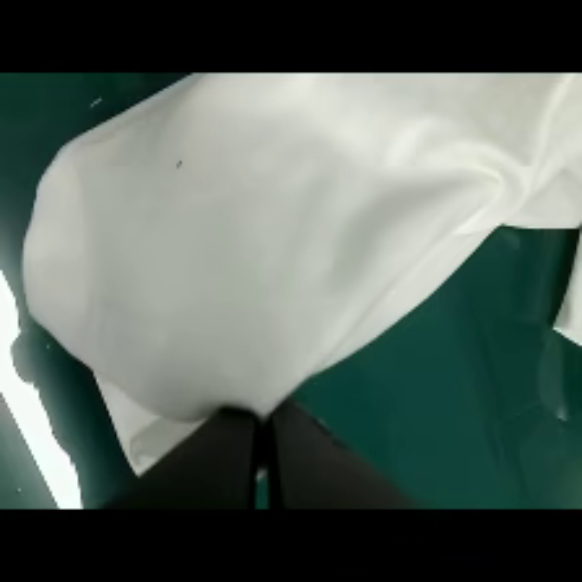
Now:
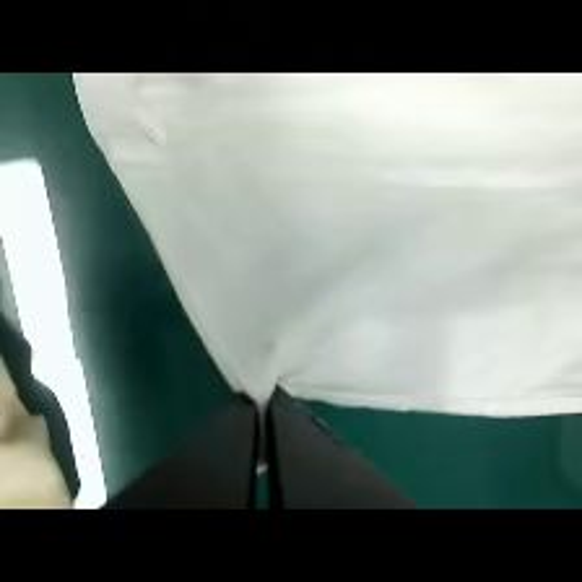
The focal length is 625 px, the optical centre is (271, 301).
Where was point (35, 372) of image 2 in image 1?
out of view
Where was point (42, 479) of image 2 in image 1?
out of view
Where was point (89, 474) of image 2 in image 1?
out of view
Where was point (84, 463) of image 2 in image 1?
out of view
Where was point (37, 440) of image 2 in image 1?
out of view
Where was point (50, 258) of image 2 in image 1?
out of view
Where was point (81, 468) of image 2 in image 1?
out of view
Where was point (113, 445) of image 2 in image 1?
out of view
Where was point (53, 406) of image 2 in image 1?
out of view
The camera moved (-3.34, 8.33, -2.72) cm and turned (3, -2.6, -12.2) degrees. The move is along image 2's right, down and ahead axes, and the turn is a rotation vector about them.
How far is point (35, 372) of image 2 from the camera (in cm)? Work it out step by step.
Same point in image 1: out of view, so can't triangulate
Depth ≈ 33.2 cm
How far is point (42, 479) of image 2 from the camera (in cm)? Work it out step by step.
Same point in image 1: out of view, so can't triangulate
Depth ≈ 31.4 cm
